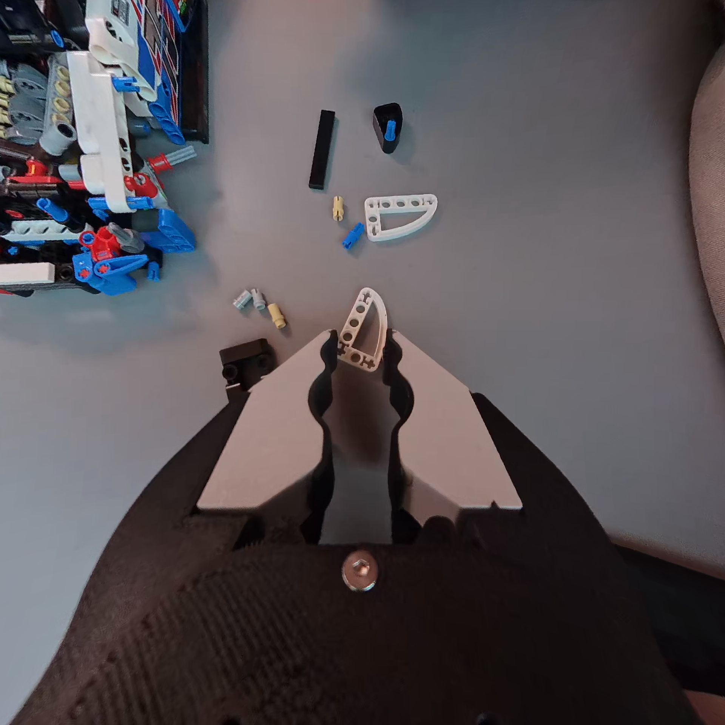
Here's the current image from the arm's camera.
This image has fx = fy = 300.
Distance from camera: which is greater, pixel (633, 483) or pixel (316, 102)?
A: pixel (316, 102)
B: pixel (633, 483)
A
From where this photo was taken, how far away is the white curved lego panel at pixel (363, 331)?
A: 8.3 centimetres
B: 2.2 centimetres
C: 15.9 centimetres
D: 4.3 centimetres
C
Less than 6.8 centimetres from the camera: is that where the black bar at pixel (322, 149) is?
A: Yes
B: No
B
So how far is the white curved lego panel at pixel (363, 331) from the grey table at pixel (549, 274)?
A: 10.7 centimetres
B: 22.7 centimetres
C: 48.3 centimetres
A
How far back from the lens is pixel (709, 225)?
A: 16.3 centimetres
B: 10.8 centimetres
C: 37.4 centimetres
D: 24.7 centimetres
A
